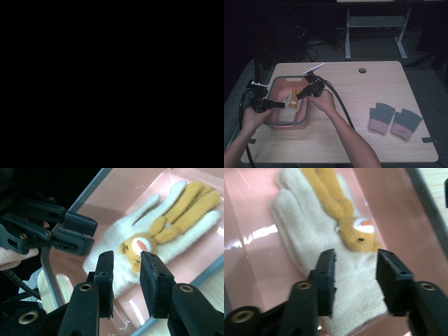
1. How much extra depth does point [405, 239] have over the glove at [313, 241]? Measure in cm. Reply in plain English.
Close to 4.6 centimeters.
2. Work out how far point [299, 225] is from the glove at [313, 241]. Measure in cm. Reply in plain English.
They're about 2.1 centimeters apart.
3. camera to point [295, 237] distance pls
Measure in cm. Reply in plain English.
14.4 centimeters, roughly.
